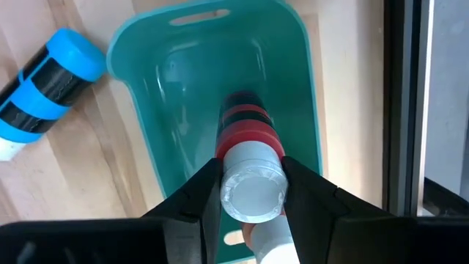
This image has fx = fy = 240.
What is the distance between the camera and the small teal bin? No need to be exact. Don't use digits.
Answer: One hundred seventy-five millimetres.
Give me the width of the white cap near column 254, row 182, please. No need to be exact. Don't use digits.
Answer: Twenty-five millimetres.
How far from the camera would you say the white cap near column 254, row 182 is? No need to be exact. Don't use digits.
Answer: Ninety millimetres.
